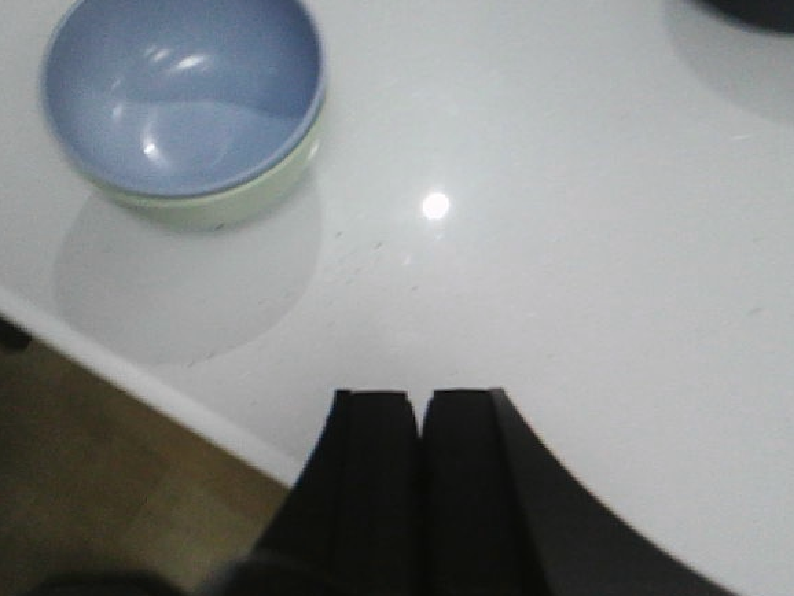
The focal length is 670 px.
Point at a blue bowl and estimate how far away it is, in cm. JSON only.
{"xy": [184, 69], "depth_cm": 38.9}
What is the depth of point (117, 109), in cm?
36.8
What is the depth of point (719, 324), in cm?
34.8
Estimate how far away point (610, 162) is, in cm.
39.7
